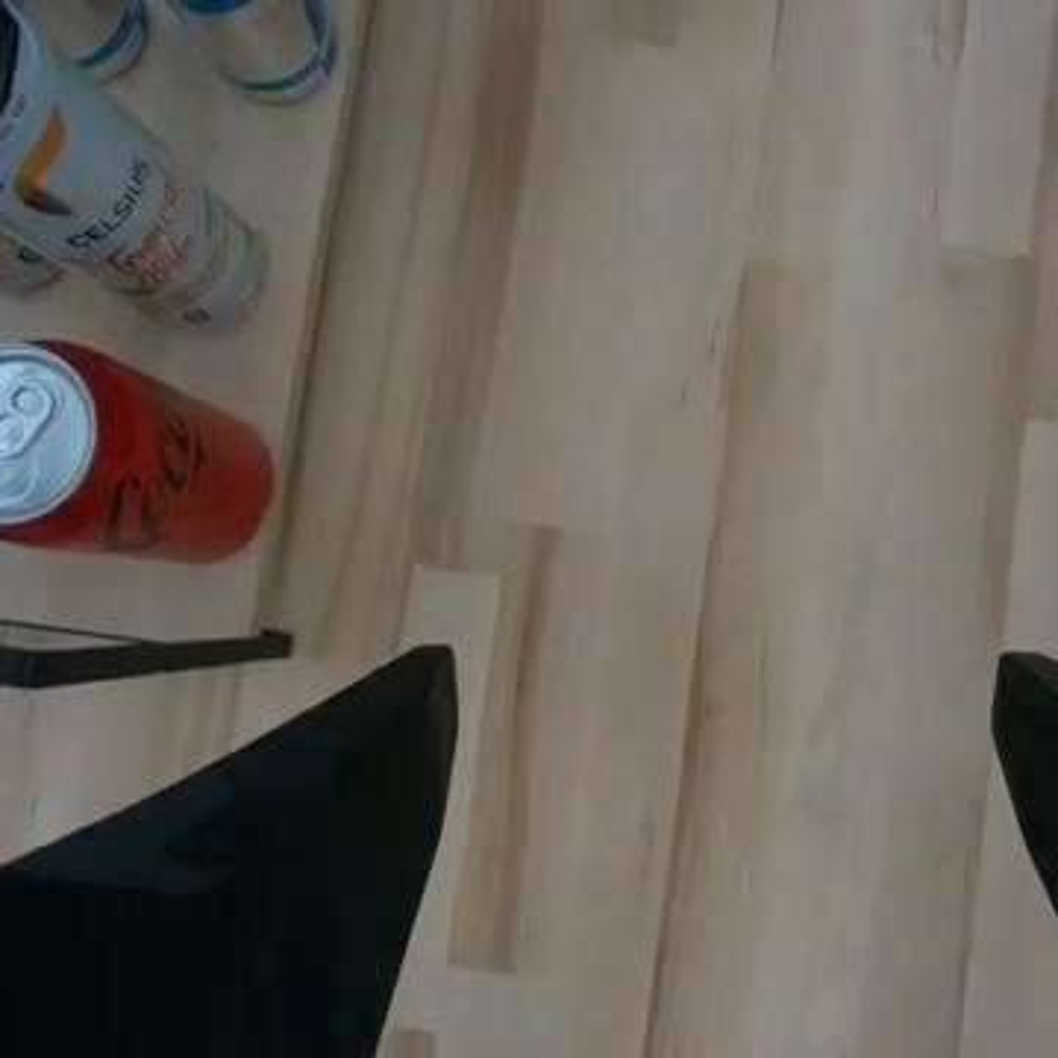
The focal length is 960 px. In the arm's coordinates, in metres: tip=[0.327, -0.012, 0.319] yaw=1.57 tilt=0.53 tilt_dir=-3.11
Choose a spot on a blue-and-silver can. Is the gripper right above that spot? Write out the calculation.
Blue-and-silver can: pixel (268, 63)
Going straight down, the gripper lands at: (702, 707)
Offset right in the picture ≈ -0.176 m
Offset up in the picture ≈ 0.258 m
Picture right, in the arm's axes = (cos(yaw), sin(yaw)) = (cos(1.57), sin(1.57)) = (0.001, 1.000)
Picture up, in the arm's axes = (-sin(yaw), cos(yaw)) = (-1.000, 0.001)
Move = offset right * picture right + offset up * picture up = -0.176 * (0.001, 1.000) + 0.258 * (-1.000, 0.001) = (-0.258, -0.176) m
Goal = tip + move = (0.327, -0.012) + (-0.258, -0.176) = (0.069, -0.188) m
Length of the move = sqrt((-0.258)^2 + (-0.176)^2) = 0.312 m
Lined up (within 0.02 m)? 0.312 >= 0.02, so no
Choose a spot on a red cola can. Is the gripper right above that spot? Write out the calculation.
Red cola can: pixel (74, 456)
Going straight down, the gripper lands at: (702, 707)
Offset right in the picture ≈ -0.184 m
Offset up in the picture ≈ 0.071 m
Picture right, in the arm's axes = (cos(yaw), sin(yaw)) = (cos(1.57), sin(1.57)) = (0.001, 1.000)
Picture up, in the arm's axes = (-sin(yaw), cos(yaw)) = (-1.000, 0.001)
Move = offset right * picture right + offset up * picture up = -0.184 * (0.001, 1.000) + 0.071 * (-1.000, 0.001) = (-0.071, -0.184) m
Goal = tip + move = (0.327, -0.012) + (-0.071, -0.184) = (0.256, -0.196) m
Length of the move = sqrt((-0.071)^2 + (-0.184)^2) = 0.197 m
Lined up (within 0.02 m)? 0.197 >= 0.02, so no
